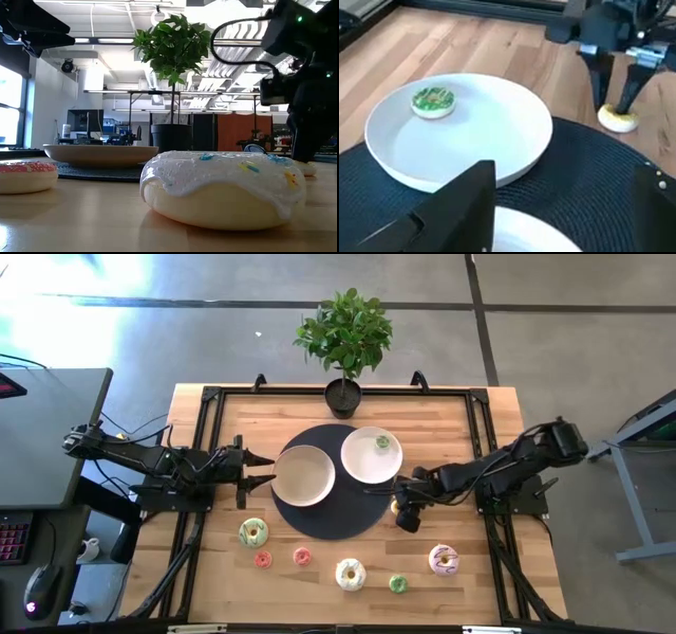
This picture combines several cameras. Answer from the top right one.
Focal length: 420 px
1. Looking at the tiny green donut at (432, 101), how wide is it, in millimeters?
50 millimeters
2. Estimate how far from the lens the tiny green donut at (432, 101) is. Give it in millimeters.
484 millimeters
